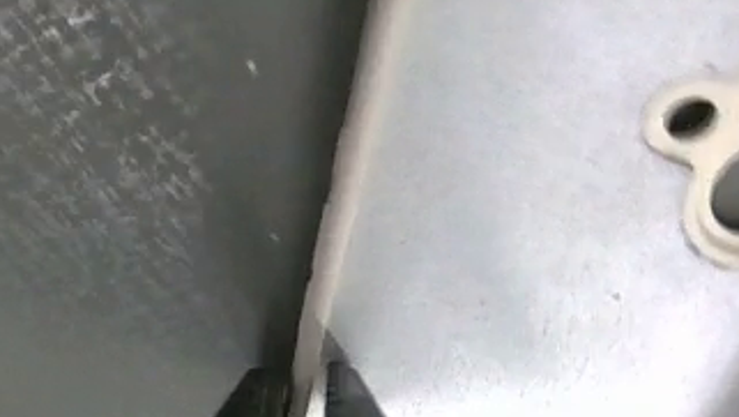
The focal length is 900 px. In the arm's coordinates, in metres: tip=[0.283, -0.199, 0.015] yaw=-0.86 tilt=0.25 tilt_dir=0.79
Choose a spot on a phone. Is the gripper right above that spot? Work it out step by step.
Phone: pixel (650, 146)
Going straight down, the gripper lands at: (303, 391)
Offset right in the image ≈ 0.047 m
Offset up in the image ≈ 0.045 m
Image right, in the arm's axes = (cos(yaw), sin(yaw)) = (cos(-0.86), sin(-0.86)) = (0.652, -0.758)
Image up, in the arm's axes = (-sin(yaw), cos(yaw)) = (0.758, 0.652)
Move = offset right * image right + offset up * image up = 0.047 * (0.652, -0.758) + 0.045 * (0.758, 0.652) = (0.065, -0.006) m
New position = tip + move = (0.283, -0.199) + (0.065, -0.006) = (0.348, -0.205) m
Distance to move = sqrt(0.065^2 + (-0.006)^2) = 0.065 m
Lined up (within 0.02 m)? 0.065 >= 0.02, so no
